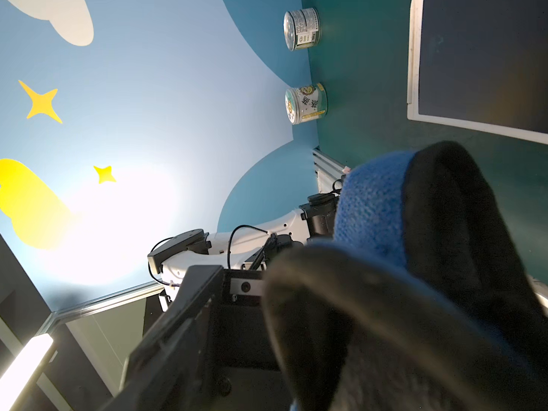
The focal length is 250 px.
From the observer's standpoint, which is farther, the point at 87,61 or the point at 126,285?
the point at 126,285

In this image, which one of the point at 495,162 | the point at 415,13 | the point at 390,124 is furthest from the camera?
the point at 390,124

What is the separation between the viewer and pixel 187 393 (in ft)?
0.256

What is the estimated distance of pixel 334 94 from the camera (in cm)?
55.8

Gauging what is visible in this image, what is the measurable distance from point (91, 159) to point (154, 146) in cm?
16.8

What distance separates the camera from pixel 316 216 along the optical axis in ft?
1.604

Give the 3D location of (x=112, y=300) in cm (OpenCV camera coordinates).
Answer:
(-52.3, 28.5, 83.0)

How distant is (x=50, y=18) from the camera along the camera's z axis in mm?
554

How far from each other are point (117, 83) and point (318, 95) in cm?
50.6

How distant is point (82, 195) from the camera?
715 millimetres

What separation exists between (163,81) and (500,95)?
0.680 metres

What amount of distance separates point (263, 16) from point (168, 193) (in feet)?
1.717

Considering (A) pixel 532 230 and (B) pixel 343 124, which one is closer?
(A) pixel 532 230

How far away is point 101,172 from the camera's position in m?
0.700

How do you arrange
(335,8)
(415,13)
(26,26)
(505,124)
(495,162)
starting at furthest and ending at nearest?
(26,26)
(335,8)
(415,13)
(495,162)
(505,124)

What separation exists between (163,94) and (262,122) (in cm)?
27.4

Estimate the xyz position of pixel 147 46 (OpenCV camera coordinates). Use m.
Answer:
(-0.311, -0.366, 0.608)

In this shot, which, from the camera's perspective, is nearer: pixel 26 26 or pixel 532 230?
pixel 532 230

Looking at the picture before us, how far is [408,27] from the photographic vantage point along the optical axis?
31.1 cm

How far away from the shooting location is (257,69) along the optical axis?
674 millimetres

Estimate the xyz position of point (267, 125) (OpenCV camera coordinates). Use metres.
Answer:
(-0.018, -0.223, 0.736)

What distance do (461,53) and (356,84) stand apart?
0.218 metres

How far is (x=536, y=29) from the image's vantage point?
192 millimetres
